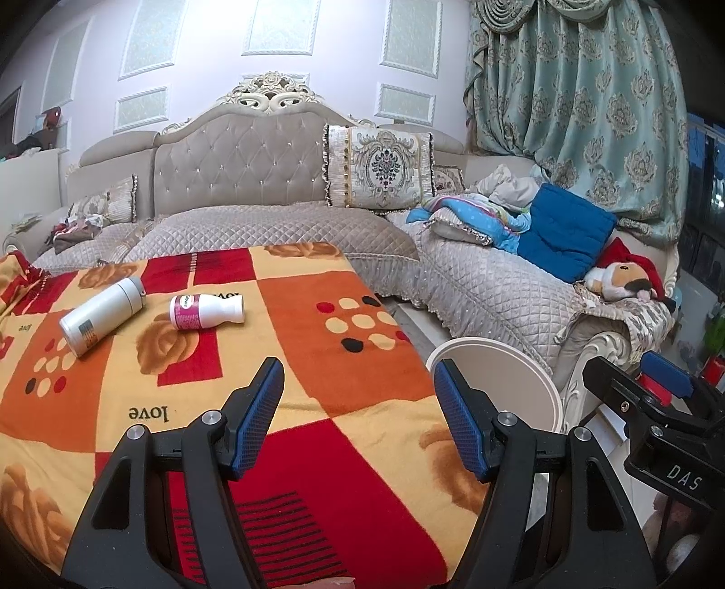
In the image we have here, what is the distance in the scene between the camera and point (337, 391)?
29.4 cm

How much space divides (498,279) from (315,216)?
0.869m

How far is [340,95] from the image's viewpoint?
5.236 feet

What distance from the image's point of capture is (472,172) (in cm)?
186.6

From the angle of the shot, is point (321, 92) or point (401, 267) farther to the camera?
point (321, 92)

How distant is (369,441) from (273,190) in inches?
62.07

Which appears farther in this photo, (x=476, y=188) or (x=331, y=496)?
(x=476, y=188)

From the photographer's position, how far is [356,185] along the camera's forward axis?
1.515m

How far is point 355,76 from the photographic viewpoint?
5.059ft

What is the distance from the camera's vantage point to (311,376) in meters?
0.310

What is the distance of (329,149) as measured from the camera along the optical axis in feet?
4.762

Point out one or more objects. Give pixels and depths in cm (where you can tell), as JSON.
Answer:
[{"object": "silver-white cylindrical bottle", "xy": [102, 315]}, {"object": "orange-red-yellow patchwork blanket", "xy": [317, 363], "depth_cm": 33.1}, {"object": "magenta label", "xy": [186, 312], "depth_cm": 33.0}]

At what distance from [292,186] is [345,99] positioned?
79.8 cm

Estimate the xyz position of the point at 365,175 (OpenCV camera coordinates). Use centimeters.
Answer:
(3.9, -69.8, 150.8)

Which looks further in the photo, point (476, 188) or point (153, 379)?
point (476, 188)

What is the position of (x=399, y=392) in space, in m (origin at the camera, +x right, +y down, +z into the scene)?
(0.046, 0.108, 0.298)

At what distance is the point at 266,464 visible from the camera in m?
0.207

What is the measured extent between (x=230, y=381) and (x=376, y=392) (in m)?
0.167
